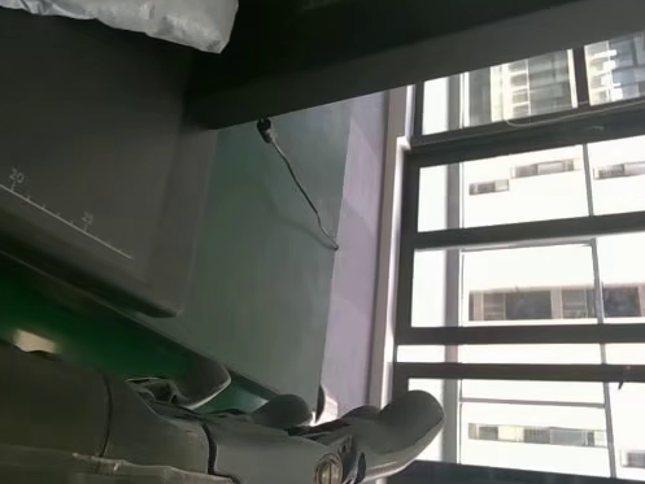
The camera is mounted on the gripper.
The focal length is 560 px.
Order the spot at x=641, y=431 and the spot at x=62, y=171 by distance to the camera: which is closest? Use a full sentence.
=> For the spot at x=641, y=431 versus the spot at x=62, y=171, closer to the camera is the spot at x=62, y=171.
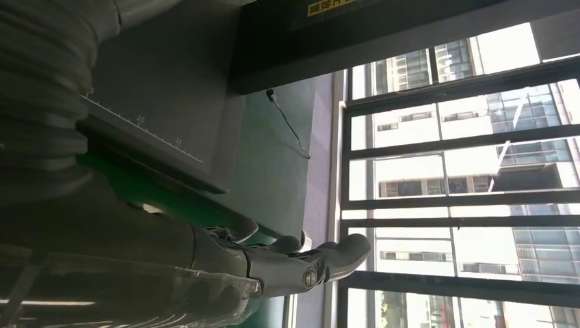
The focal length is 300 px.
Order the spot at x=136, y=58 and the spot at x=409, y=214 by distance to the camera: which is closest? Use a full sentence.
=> For the spot at x=136, y=58 versus the spot at x=409, y=214, closer to the camera is the spot at x=136, y=58.
